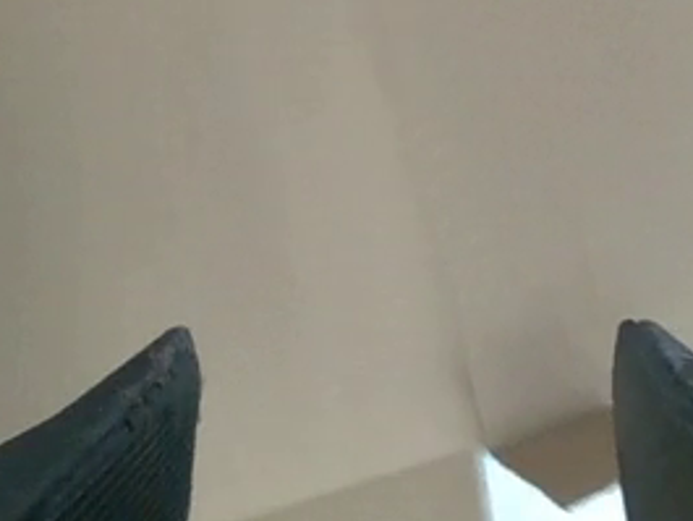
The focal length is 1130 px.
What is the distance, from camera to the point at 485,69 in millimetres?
439

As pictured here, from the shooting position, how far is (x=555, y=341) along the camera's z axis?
0.44 metres

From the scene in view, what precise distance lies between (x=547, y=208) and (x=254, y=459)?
0.15m

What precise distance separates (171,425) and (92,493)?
0.061 ft

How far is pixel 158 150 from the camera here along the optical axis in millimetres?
413

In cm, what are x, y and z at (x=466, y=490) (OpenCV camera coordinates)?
(4.7, 8.8, 43.6)

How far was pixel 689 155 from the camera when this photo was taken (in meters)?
0.46

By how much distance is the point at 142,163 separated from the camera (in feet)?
1.35

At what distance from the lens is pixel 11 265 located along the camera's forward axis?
1.320 feet

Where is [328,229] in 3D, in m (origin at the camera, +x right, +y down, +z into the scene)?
(-0.006, -0.012, 0.426)

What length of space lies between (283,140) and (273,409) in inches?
3.92

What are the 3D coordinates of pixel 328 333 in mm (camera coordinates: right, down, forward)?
(-6, 27, 425)

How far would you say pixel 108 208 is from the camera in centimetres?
40.9

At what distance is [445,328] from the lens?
1.425 feet

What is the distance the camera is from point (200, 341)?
1.363 ft

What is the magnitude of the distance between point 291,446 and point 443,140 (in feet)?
0.42
